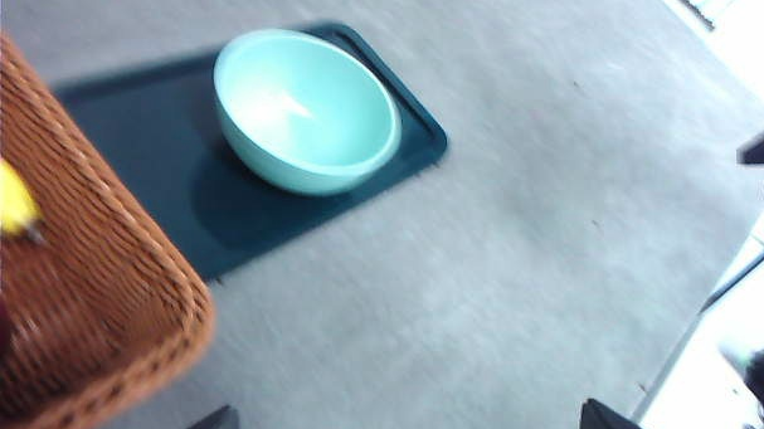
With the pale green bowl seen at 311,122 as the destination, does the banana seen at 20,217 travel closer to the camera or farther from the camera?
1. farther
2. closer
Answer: 1.
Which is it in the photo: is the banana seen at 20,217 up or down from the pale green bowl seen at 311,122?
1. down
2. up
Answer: 1.
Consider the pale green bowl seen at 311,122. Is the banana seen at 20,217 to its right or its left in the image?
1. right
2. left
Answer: 2.
